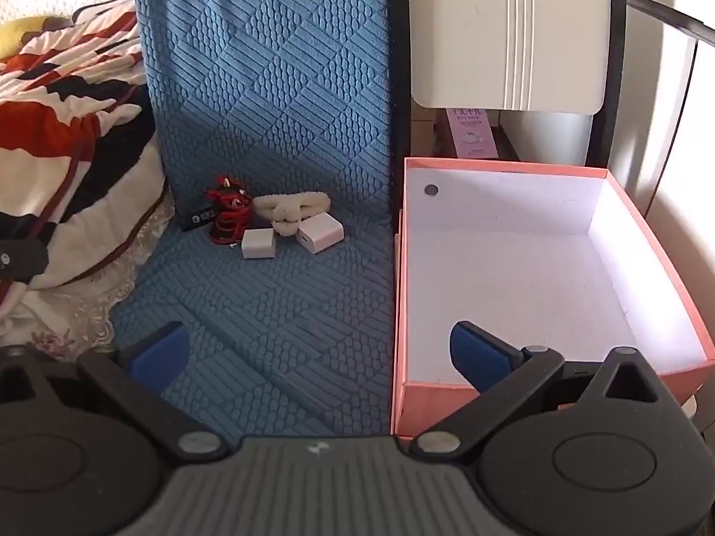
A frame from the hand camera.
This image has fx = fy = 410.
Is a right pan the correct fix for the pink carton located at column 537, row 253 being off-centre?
yes
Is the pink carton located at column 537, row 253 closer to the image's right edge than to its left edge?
yes
